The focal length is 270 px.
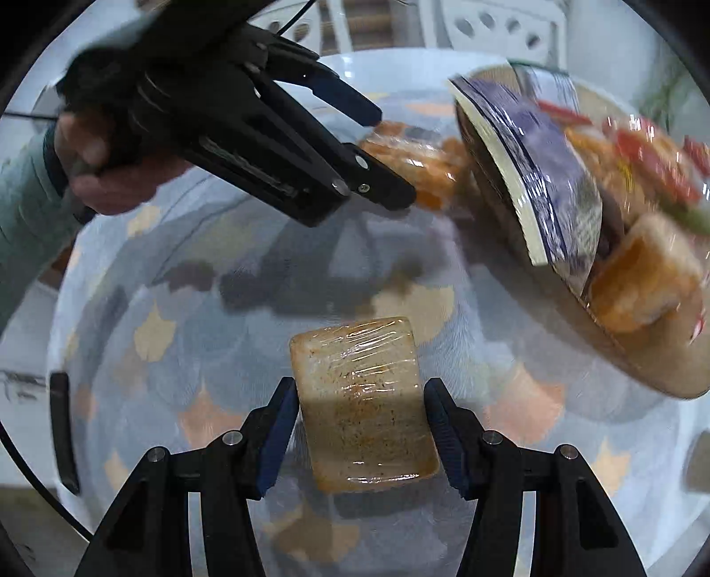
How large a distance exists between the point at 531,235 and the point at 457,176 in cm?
7.4

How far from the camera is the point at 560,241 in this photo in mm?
82

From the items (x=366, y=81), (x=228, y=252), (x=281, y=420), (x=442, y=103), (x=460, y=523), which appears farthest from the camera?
(x=366, y=81)

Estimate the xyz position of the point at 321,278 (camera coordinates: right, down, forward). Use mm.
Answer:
(-21, -21, 162)

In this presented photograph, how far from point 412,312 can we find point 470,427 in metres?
0.08

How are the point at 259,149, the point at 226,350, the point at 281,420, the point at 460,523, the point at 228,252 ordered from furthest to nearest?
the point at 228,252
the point at 226,350
the point at 460,523
the point at 281,420
the point at 259,149

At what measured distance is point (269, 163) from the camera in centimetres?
6.8

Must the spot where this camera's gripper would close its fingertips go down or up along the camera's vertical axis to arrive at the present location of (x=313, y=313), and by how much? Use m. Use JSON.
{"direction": "up", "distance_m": 0.036}

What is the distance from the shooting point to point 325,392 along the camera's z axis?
105 millimetres

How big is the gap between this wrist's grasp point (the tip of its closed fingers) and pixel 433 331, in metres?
0.05

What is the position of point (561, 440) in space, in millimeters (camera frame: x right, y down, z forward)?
(120, 74, 114)

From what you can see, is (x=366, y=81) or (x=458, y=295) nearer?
(x=458, y=295)

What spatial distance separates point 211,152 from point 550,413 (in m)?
0.19

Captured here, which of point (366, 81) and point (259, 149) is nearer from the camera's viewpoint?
point (259, 149)

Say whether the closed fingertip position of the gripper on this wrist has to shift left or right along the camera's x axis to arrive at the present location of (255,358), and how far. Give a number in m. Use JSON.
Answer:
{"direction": "left", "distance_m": 0.061}

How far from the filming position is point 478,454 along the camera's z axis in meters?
0.07

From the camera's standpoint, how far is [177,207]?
204 mm

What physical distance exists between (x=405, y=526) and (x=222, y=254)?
0.692 feet

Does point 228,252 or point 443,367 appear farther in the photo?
point 228,252

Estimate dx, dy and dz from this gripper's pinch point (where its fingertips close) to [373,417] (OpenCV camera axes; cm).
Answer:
(0.6, 0.4, -2.8)

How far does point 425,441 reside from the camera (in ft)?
0.32

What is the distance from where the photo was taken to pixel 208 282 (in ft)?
0.57

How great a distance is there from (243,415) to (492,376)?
143mm

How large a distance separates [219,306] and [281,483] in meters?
0.12

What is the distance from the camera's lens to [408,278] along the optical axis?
15.5 cm

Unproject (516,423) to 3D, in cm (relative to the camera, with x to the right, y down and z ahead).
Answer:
(8.8, 6.0, 12.3)

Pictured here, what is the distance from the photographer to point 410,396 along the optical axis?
0.10m
